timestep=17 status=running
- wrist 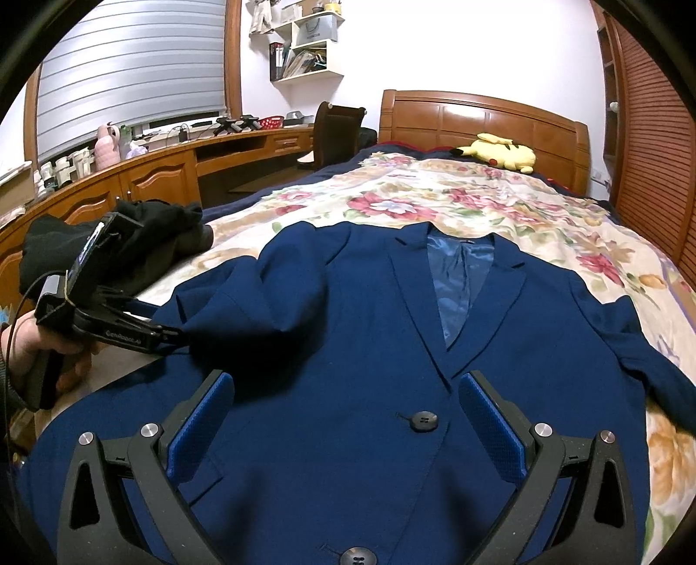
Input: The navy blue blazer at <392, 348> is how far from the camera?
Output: 9.5 in
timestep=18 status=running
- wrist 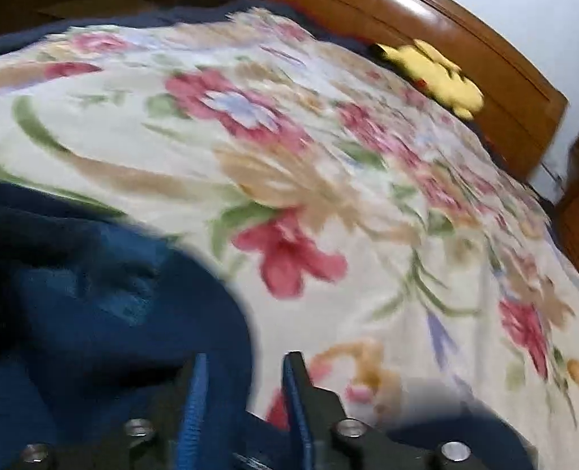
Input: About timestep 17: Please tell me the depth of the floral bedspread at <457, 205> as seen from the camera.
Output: 28.0 in
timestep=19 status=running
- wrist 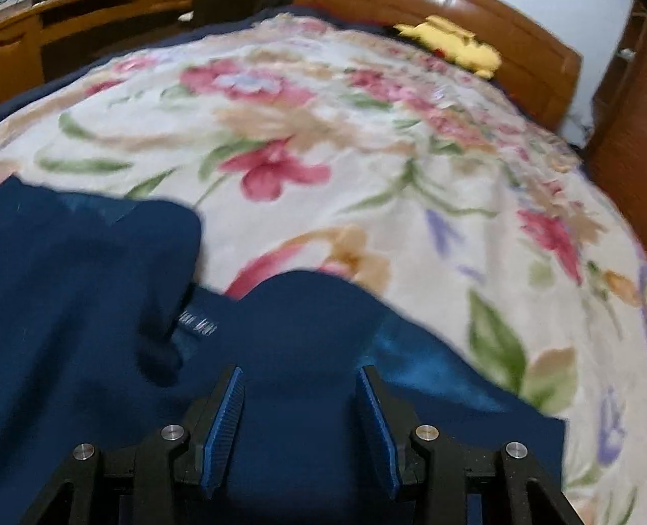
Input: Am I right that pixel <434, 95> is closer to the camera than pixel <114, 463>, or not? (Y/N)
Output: N
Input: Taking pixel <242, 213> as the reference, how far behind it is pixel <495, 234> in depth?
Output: 2.6 in
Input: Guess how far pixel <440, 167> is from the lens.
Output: 13.8 in
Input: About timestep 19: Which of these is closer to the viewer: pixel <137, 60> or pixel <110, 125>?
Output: Pixel <110, 125>
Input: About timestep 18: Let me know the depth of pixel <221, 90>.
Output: 18.5 in
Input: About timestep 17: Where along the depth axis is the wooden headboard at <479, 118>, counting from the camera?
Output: 50.6 in
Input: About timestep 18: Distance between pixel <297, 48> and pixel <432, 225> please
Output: 33.6 in
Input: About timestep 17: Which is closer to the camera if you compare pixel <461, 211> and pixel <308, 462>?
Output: Pixel <308, 462>
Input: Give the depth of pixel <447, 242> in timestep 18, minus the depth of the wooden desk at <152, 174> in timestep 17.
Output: -15.6 in
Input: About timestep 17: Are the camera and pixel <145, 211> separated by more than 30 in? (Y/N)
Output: N
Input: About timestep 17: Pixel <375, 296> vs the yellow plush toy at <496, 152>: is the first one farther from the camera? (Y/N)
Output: N
